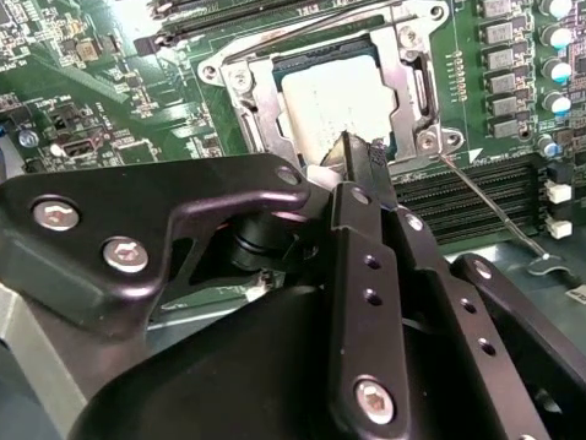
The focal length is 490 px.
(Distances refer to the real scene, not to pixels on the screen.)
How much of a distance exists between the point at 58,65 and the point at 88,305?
6.51 inches

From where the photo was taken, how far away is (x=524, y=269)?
0.229m

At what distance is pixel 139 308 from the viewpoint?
0.071 metres

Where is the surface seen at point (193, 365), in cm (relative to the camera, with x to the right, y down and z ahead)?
(-1.3, 1.9, 6.6)

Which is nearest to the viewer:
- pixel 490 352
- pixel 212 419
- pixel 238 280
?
pixel 212 419

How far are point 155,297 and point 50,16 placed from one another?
0.165 metres

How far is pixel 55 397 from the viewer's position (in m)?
0.069

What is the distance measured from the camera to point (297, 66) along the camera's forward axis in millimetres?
190

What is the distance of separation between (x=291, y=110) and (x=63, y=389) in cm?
15.1

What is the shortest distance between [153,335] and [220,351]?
20.7 centimetres

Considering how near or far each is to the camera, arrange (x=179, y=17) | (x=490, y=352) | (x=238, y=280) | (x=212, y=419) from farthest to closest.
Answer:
(x=179, y=17), (x=238, y=280), (x=490, y=352), (x=212, y=419)

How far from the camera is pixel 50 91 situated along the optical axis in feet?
0.673

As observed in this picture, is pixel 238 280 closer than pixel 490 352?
No

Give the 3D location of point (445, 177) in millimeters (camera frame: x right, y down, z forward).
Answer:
(71, -20, 221)

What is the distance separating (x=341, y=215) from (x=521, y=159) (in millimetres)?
144

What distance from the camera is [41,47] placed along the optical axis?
0.195m

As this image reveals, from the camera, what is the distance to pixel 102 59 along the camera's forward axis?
0.197 meters

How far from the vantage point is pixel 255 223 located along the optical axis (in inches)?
4.20

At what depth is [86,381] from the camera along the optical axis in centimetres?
6.6

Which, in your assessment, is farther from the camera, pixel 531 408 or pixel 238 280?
pixel 238 280

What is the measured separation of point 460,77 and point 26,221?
0.176m

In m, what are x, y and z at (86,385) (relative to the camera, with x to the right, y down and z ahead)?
(-0.027, 0.022, 0.066)

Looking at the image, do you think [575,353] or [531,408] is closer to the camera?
[531,408]
